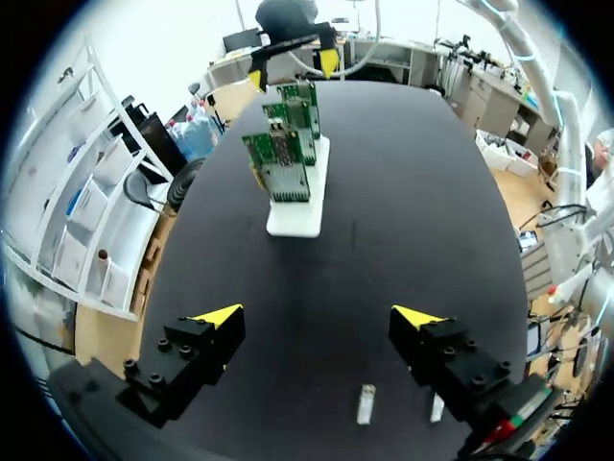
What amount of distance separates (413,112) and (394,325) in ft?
1.859

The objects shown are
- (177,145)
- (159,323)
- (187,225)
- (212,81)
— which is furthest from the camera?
(212,81)

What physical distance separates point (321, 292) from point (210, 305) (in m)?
0.163

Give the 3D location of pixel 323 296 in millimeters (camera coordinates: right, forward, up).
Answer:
(9, 248, -78)

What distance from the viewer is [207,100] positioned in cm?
102.6

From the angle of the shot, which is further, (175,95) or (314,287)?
(175,95)

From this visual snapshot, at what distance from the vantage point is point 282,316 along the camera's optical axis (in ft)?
0.787

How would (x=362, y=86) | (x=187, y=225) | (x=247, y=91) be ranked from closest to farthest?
(x=187, y=225)
(x=362, y=86)
(x=247, y=91)

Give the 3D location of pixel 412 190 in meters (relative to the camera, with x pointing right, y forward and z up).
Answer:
(0.164, 0.313, 0.076)

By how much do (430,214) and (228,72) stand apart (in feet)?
10.826

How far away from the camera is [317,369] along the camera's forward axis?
204 mm

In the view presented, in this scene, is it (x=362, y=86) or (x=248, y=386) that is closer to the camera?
(x=248, y=386)

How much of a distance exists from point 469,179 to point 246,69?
326.9cm

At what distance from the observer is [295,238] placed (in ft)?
0.957

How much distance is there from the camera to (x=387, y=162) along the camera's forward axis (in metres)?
0.348

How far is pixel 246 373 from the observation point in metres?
0.204

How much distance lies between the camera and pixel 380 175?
0.335 m

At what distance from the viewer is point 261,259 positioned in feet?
0.922

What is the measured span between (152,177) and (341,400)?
1.977m

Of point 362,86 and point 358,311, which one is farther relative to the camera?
point 362,86

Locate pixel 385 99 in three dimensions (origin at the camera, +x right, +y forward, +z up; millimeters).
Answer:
(208, 485, 410)

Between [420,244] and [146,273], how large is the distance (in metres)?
1.611

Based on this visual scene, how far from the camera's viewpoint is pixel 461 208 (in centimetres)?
28.6
